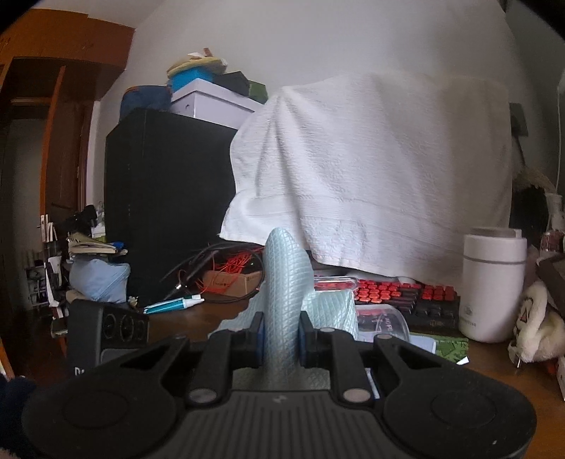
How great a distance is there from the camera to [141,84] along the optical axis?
1.220m

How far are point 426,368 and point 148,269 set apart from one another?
50.4cm

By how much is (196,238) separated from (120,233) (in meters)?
0.168

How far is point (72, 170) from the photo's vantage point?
60.53 inches

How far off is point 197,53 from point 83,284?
65.7 cm

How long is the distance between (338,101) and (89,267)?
57.7cm

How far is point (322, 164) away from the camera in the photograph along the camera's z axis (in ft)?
1.581

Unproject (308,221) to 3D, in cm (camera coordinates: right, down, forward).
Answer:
(5.3, -6.8, 50.5)

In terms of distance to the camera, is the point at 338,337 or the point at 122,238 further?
the point at 122,238

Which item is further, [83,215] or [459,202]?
[83,215]

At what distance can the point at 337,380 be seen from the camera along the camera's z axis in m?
0.062

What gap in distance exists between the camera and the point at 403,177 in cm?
43.4

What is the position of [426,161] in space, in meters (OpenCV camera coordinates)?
(0.262, -0.173, 0.401)

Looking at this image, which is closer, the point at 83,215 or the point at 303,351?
the point at 303,351

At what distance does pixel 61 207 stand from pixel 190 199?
1.577m

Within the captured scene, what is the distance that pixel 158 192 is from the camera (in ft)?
1.547

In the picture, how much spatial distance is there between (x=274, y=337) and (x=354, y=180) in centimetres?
41.5

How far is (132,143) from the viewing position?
0.418 metres

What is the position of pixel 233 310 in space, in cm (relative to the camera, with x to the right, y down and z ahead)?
(-8.2, 9.2, 44.3)

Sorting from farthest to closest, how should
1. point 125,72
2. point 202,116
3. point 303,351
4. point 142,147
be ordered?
1. point 125,72
2. point 202,116
3. point 142,147
4. point 303,351

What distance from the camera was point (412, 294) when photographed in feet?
1.225

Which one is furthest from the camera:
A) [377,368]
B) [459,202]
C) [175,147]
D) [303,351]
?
[175,147]

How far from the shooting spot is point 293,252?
5.53 inches
